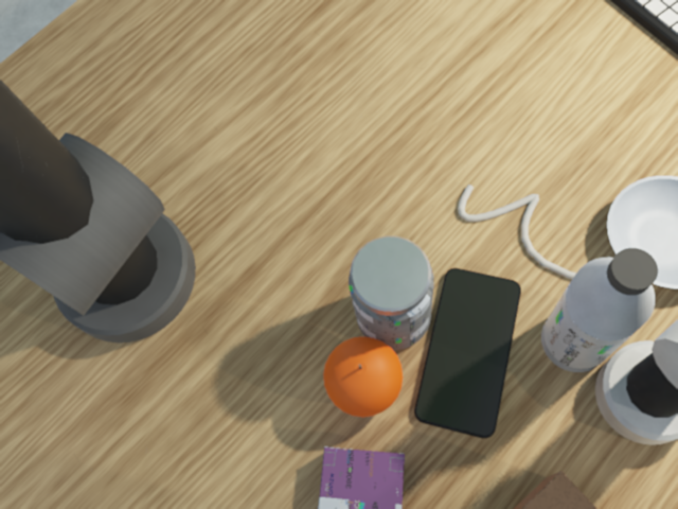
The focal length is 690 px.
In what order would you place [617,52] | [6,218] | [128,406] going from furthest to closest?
[617,52] → [128,406] → [6,218]

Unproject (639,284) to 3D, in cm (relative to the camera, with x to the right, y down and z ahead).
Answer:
(19.9, 2.0, 46.0)

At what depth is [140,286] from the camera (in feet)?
2.121

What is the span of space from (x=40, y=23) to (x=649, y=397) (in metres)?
1.674

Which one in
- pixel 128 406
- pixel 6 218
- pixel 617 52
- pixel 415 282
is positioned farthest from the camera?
pixel 617 52

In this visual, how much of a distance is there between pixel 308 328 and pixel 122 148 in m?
0.296

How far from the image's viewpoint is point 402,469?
22.87 inches

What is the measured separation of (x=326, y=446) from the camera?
24.41 inches

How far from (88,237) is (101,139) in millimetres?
264

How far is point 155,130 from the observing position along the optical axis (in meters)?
0.765

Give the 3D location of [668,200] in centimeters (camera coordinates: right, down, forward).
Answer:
(31.8, -5.2, 66.8)

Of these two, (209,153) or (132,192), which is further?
(209,153)

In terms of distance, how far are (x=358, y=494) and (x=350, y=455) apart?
0.106ft

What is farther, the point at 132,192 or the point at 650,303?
the point at 132,192

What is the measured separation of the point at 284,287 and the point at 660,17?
0.490 metres

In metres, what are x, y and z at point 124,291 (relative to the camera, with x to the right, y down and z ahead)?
(-0.196, 0.033, 0.632)

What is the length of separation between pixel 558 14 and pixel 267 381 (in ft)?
1.676

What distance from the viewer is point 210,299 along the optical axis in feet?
2.243

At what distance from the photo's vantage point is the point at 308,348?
656 millimetres

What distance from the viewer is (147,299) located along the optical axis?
65.2 cm

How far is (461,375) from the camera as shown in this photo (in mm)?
624

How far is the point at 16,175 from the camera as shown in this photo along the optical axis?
462 mm

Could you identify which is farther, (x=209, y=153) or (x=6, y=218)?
(x=209, y=153)
